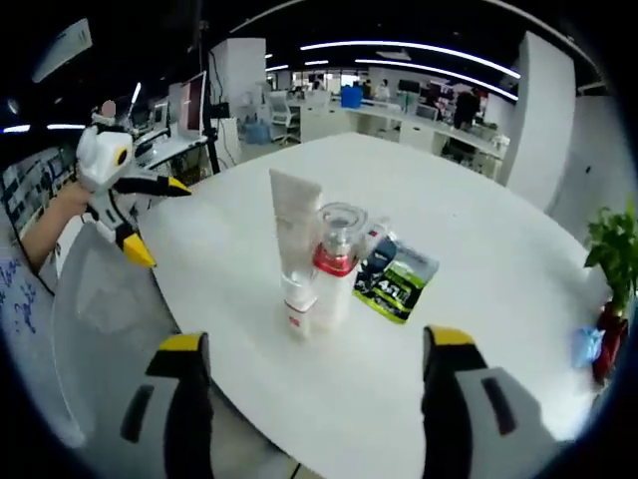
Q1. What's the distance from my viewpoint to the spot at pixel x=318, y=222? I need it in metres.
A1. Somewhere near 0.172 metres.

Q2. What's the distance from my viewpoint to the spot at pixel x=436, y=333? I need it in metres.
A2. Somewhere near 0.086 metres.

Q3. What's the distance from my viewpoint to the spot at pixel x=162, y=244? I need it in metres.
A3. Somewhere near 0.374 metres.

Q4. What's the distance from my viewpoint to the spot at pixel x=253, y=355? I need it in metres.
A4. Somewhere near 0.223 metres.

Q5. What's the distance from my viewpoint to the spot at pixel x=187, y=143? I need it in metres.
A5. Somewhere near 0.575 metres.

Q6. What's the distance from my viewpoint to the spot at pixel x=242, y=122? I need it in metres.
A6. Somewhere near 3.552 metres.

